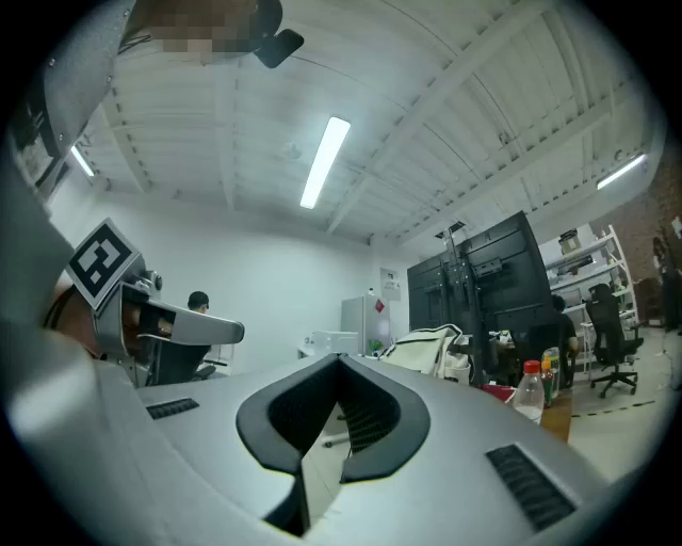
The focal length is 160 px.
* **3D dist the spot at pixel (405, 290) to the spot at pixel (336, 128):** 2.9 m
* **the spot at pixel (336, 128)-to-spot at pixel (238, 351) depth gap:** 0.7 m
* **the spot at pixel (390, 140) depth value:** 1.4 m
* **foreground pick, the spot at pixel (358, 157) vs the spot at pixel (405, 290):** the spot at pixel (358, 157)
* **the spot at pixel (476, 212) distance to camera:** 2.4 m
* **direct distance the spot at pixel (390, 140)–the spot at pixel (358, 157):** 0.5 m
